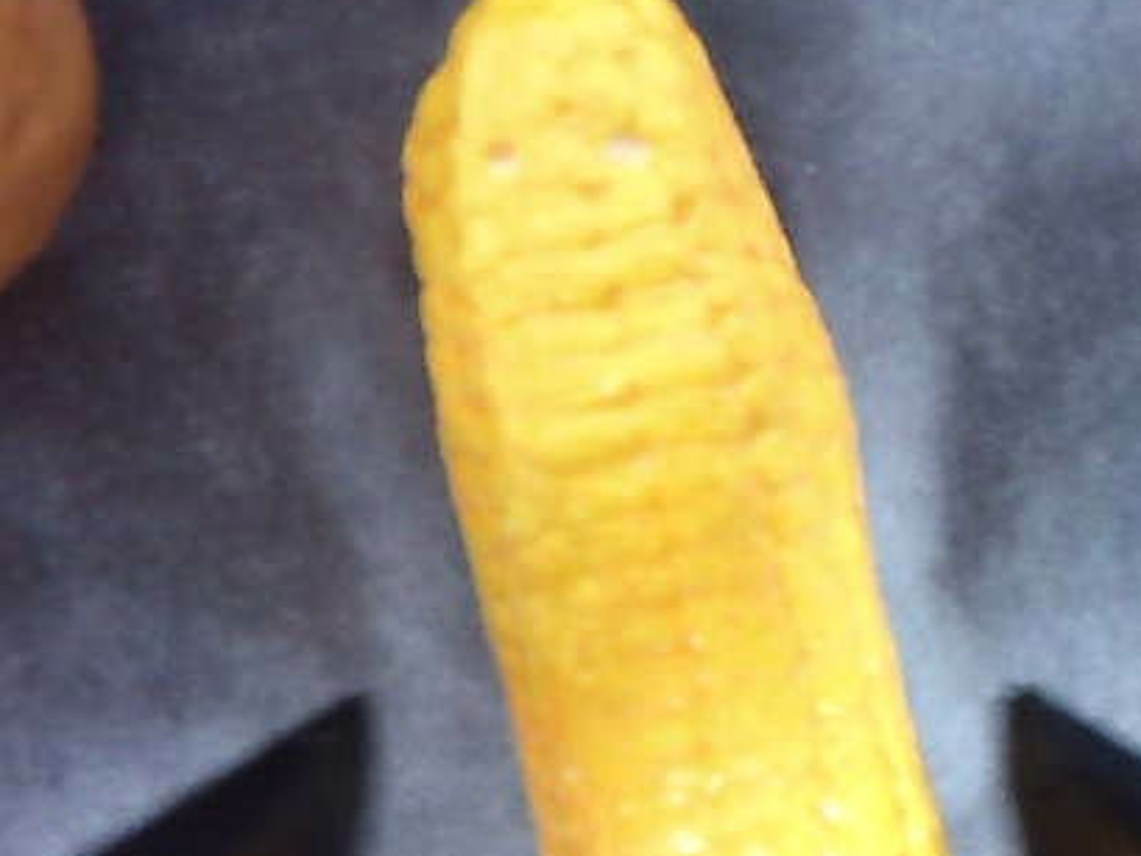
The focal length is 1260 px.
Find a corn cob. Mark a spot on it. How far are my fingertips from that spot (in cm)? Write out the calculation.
Where the fingertips would meet: at (687, 732), depth ≈ 13.3 cm
Corn cob: at (682, 642), depth ≈ 10.8 cm
Forward = object depth - fingertip depth = 10.8 - 13.3 = -2.5 cm
Right of the fingertips ≈ 0.0 cm
Down from the fingertips ≈ -1.3 cm
Distance = √(forward² + right² + down²) = √((-2.5)² + 0.0² + (-1.3)²) = 2.8 cm
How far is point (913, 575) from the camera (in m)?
0.15
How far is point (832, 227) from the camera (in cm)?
14.1
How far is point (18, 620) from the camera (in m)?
0.14
